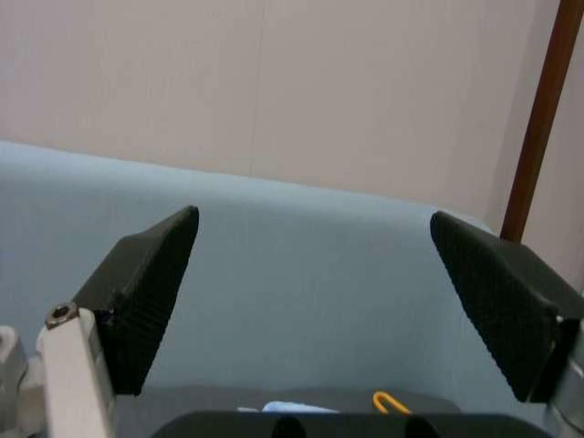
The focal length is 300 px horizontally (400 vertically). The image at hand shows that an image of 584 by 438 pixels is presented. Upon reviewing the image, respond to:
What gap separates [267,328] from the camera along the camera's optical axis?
72.0 cm

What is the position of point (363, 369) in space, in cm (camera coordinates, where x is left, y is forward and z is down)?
(-19.8, 78.8, 29.7)

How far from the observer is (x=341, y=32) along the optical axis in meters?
0.72

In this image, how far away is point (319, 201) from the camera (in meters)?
0.70

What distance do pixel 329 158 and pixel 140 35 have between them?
19.56 inches

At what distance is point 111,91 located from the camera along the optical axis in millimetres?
673

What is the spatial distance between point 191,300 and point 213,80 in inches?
15.35

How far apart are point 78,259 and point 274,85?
0.52 metres

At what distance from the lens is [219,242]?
66.1cm

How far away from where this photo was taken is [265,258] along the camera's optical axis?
26.93 inches

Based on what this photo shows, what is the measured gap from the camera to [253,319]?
709mm

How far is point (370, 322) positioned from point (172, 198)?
0.53 metres

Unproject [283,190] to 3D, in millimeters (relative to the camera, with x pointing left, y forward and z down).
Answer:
(15, 703, -54)

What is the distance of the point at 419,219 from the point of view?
73.5cm

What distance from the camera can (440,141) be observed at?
813mm

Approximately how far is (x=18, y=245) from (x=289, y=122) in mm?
619

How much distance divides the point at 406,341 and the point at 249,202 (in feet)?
1.65

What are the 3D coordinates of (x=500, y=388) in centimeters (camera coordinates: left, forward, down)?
(-47.3, 65.7, 28.1)
